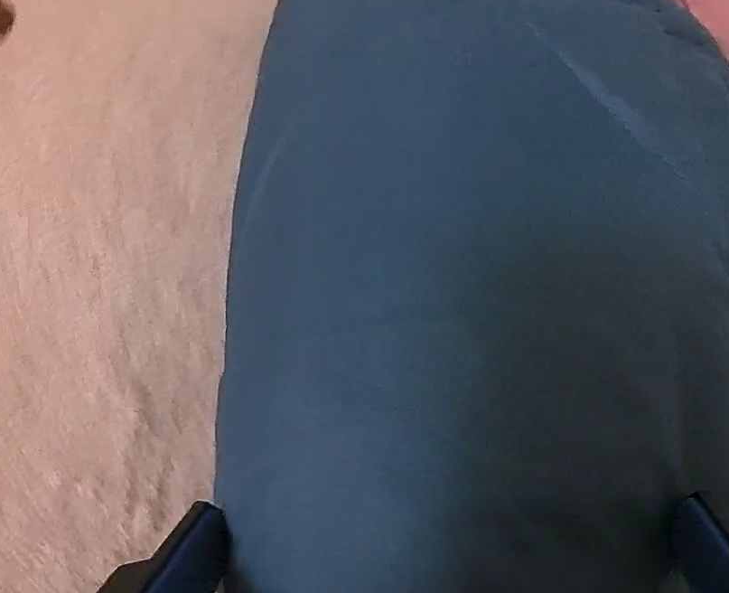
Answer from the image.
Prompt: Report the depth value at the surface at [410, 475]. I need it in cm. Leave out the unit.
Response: 9.0

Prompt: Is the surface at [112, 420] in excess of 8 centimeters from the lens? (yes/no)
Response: yes

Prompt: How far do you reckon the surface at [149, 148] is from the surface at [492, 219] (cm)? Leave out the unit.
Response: 13.2

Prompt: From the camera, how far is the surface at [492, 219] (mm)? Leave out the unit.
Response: 103

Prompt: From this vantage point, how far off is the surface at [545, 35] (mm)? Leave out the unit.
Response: 120

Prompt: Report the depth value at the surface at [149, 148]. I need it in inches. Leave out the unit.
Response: 7.1

